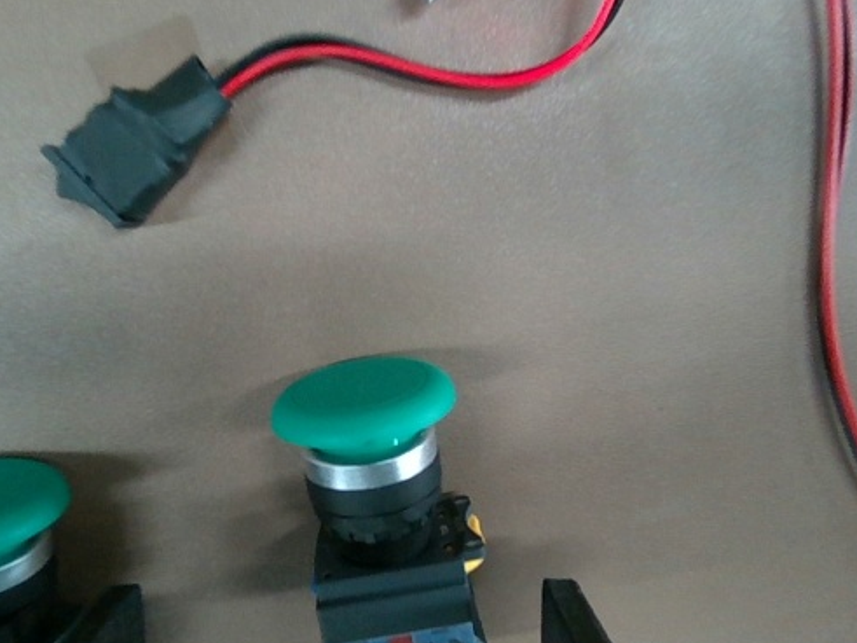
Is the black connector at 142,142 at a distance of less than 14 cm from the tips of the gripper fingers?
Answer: yes
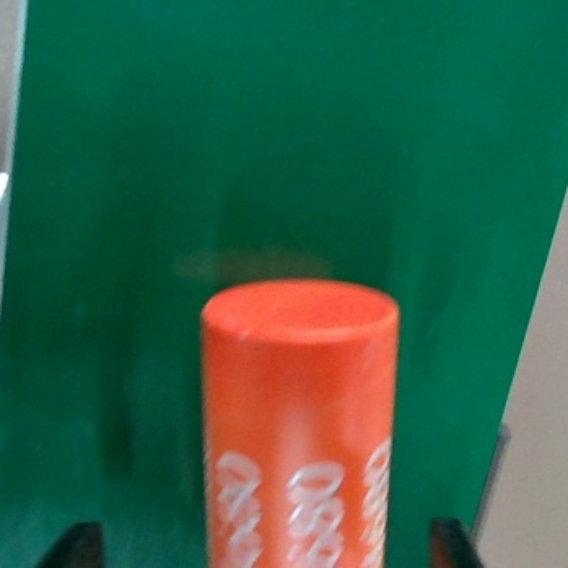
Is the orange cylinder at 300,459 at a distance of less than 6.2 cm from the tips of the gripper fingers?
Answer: yes
